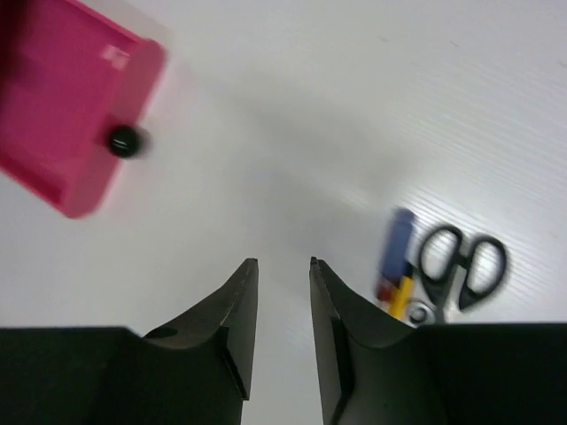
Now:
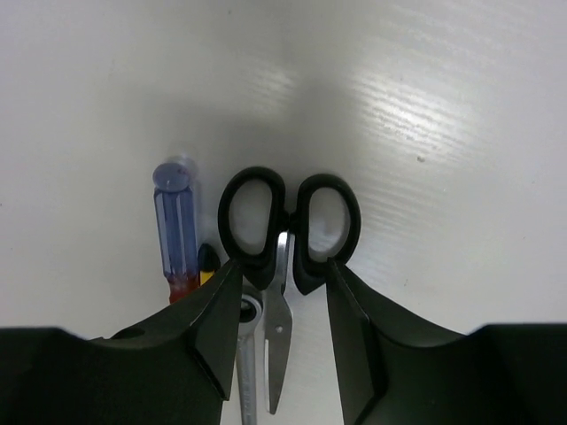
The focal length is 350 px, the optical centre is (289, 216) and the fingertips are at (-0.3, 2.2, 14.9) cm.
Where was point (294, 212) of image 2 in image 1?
[466, 255]
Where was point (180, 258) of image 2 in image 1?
[393, 266]
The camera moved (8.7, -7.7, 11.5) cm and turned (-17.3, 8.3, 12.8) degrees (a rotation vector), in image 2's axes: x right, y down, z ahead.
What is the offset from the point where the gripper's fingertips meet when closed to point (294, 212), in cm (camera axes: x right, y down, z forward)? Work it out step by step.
In image 1: (466, 255)
Lens distortion: small
With the camera's turn undone = (466, 255) rotated by (17.3, -8.3, -12.8) degrees = (403, 116)
Disparity in x = 403 - 294 = 109 px
Pixels from centre = 403 - 289 = 114 px
Depth = (focal length · move right - pixels from centre · move ahead) / disparity = (350 · 8.7 - 114 · 11.5) / 109 = (3045 - 1311) / 109 = 1734 / 109 = 15.9 cm
Right of the camera = (x - centre x) · depth / focal length = (294 - 289) · 15.9 / 350 = 0.2 cm
Down from the camera = (y - centre y) · depth / focal length = (212 - 216) · 15.9 / 350 = -0.2 cm
From the fingertips = (right, down, depth) - fingertips = (0.2, -0.2, 15.9) - (-0.3, 2.2, 14.9) = (0.5, -2.4, 1.0) cm
Is that point where the fingertips would close? no
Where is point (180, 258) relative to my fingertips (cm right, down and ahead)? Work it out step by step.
In image 1: (393, 266)
Lens distortion: small
With the camera's turn undone = (393, 266) rotated by (17.3, -8.3, -12.8) degrees = (337, 142)
Disparity in x = 337 - 180 = 157 px
Pixels from centre = 337 - 289 = 48 px
Depth = (focal length · move right - pixels from centre · move ahead) / disparity = (350 · 8.7 - 48 · 11.5) / 157 = (3045 - 552) / 157 = 2493 / 157 = 15.9 cm
Right of the camera = (x - centre x) · depth / focal length = (180 - 289) · 15.9 / 350 = -5.0 cm
Down from the camera = (y - centre y) · depth / focal length = (258 - 216) · 15.9 / 350 = 1.9 cm
From the fingertips = (right, down, depth) - fingertips = (-5.0, 1.9, 15.9) - (-0.3, 2.2, 14.9) = (-4.7, -0.3, 1.0) cm
Is that point where the fingertips would close? maybe
